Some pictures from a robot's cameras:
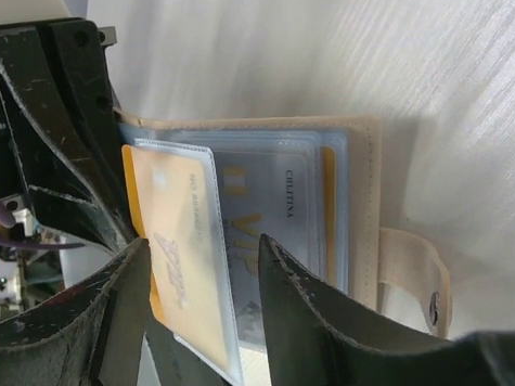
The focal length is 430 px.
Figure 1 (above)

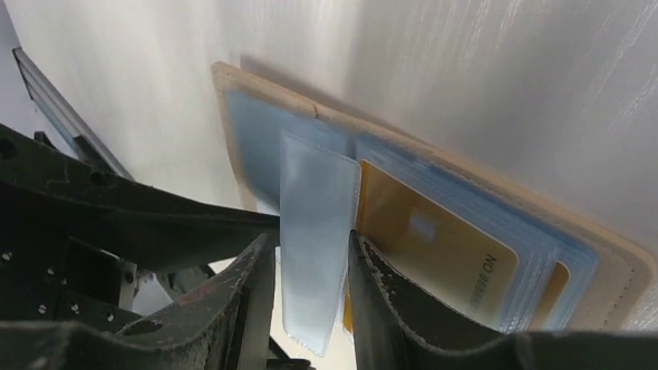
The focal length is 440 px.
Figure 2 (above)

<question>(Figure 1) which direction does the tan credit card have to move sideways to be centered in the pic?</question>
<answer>right</answer>
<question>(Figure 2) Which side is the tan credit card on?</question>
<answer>right</answer>
